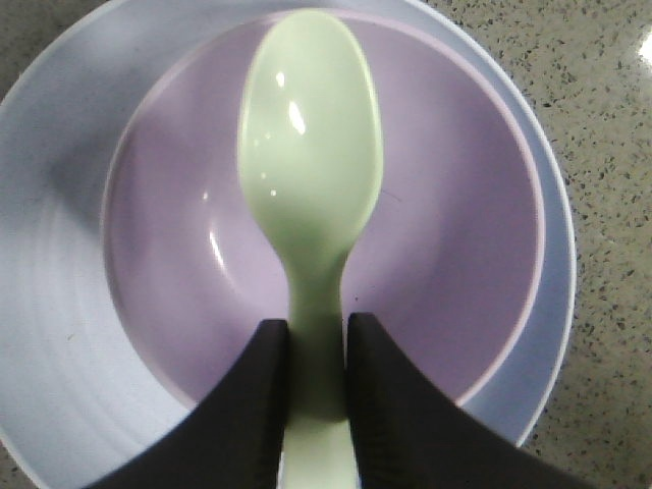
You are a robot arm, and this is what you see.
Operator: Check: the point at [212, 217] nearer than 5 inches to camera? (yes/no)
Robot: no
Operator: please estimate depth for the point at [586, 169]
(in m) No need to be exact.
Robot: approx. 0.22 metres
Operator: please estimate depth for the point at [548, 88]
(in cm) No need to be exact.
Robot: approx. 22 centimetres
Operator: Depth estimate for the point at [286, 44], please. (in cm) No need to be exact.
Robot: approx. 13 centimetres
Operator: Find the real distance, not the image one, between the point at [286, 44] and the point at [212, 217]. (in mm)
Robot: approx. 86 millimetres
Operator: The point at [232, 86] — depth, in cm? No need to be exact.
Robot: approx. 17 centimetres
